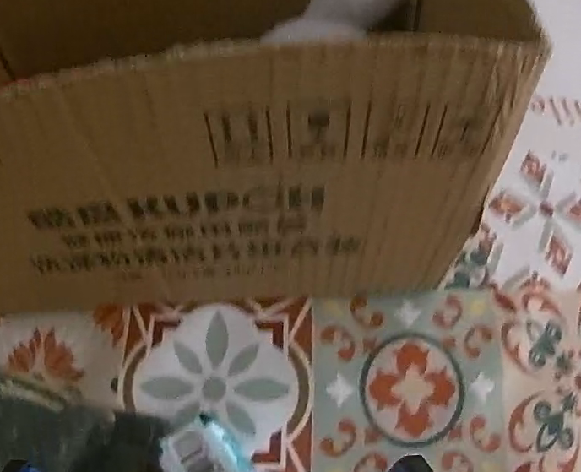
(1) Identify whichever of point column 275, row 271 and point column 532, row 151 lies farther from the camera.
Solution: point column 532, row 151
(2) please estimate depth for point column 18, row 221
Solution: 16.9 cm
(3) Tell me if point column 295, row 8 is beyond 36 cm from the camera. Return a boolean.
Solution: false
(4) How much distance separates the camera from point column 49, row 404?
Solution: 20.3 cm
(5) How long would a straight line from point column 295, row 8 to point column 275, row 271 be?
Solution: 14.5 cm
